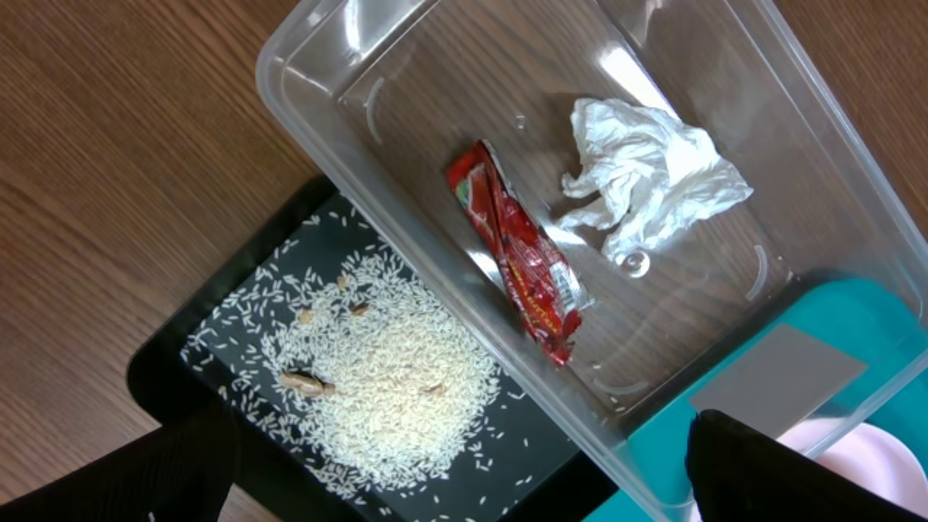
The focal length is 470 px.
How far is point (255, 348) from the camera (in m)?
0.306
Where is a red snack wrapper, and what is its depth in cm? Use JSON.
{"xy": [545, 292], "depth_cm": 28.4}
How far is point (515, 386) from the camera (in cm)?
32.4
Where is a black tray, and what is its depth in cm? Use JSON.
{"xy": [572, 487], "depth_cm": 33.1}
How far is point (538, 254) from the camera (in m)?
0.287
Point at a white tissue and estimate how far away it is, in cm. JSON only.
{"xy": [659, 173], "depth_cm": 24.5}
